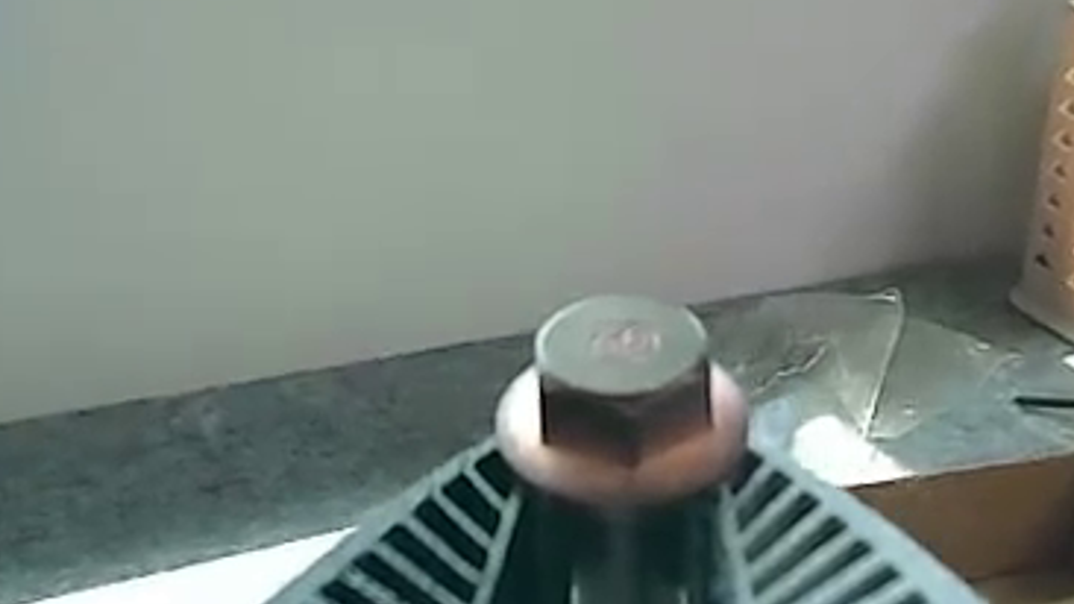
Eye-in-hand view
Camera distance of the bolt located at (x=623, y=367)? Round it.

around 12 centimeters

